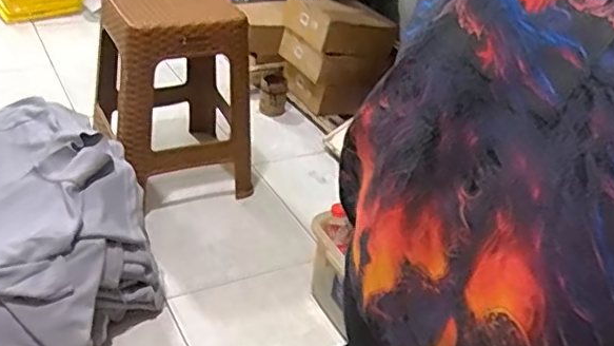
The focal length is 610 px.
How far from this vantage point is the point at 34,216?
1112 mm

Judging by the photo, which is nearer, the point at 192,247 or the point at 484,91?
the point at 484,91

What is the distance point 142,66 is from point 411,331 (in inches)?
43.20

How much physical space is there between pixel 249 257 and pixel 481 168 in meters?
1.206

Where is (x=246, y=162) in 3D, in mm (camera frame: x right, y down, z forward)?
(-155, -25, 1546)

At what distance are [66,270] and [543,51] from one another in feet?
3.054

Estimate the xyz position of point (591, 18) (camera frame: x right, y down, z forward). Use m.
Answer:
(0.099, -0.055, 0.236)

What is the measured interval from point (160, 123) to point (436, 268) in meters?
1.491

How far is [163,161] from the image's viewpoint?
1.415 m

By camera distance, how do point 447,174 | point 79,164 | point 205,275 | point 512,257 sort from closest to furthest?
point 512,257
point 447,174
point 79,164
point 205,275

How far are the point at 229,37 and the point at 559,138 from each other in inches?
46.46

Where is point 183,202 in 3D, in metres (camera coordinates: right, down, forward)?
(-0.317, 0.074, 1.542)

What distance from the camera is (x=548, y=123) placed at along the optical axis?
0.242 metres

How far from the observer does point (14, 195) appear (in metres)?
1.152

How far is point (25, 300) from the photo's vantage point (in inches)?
37.75

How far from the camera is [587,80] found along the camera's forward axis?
232 mm

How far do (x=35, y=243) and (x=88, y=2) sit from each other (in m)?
1.901

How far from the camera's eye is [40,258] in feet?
3.280

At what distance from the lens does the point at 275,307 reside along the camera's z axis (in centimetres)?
131.2

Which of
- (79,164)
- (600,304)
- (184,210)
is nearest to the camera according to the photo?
(600,304)

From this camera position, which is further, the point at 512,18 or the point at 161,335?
the point at 161,335

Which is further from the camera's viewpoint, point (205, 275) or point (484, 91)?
point (205, 275)

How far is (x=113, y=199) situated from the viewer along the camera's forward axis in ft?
3.621
